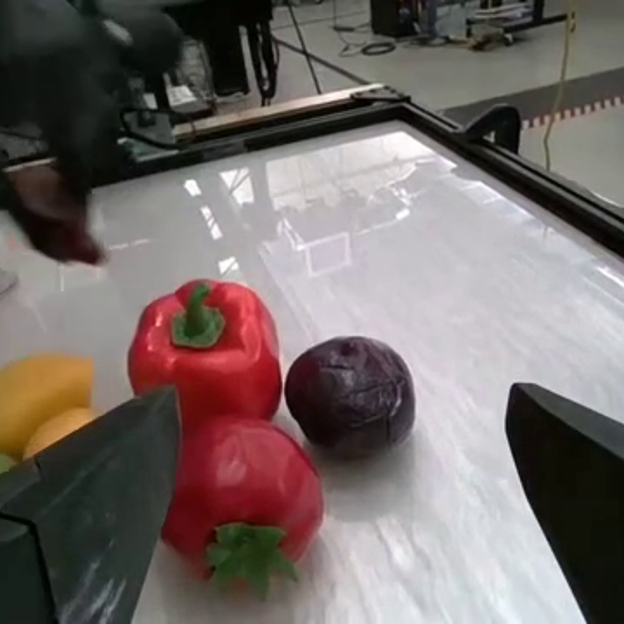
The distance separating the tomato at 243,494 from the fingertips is 11.3 centimetres.
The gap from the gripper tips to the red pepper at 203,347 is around 16.7 centimetres.
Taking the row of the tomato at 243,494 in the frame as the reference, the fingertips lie above it.
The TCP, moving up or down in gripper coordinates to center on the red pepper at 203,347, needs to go 5.2 centimetres down.
